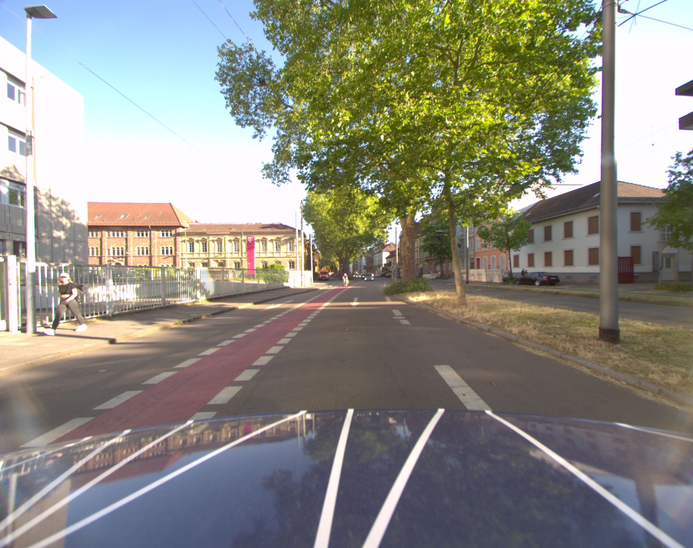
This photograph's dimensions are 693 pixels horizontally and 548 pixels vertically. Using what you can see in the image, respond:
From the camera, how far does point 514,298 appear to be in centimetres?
1558

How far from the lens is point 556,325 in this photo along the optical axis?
6658 mm

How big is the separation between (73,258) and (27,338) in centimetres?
3060

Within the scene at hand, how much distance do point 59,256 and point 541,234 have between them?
54.8 meters

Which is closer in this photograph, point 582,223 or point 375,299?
point 375,299

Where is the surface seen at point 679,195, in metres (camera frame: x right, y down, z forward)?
(20.27, -4.77, 15.91)

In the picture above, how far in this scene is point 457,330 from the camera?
7.34 m

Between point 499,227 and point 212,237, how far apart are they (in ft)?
168

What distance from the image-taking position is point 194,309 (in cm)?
1298

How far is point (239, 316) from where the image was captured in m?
11.7

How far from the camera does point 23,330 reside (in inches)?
305

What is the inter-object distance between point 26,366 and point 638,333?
41.9 feet

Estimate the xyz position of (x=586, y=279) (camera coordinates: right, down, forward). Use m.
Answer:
(25.80, 0.55, 28.25)

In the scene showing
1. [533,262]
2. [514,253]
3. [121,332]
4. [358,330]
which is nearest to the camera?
[358,330]

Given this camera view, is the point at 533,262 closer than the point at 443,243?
Yes

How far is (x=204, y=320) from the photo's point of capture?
10.8 m

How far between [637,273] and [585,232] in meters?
5.75

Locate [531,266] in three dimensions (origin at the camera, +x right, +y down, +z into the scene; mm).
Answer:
(25212, -1048, 35926)

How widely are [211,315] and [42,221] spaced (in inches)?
1123

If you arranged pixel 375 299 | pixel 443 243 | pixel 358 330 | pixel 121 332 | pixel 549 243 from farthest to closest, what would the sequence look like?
1. pixel 443 243
2. pixel 549 243
3. pixel 375 299
4. pixel 121 332
5. pixel 358 330

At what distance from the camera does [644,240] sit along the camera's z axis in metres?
25.7

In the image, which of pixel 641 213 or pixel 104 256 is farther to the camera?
pixel 104 256

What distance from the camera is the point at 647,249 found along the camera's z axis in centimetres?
2566
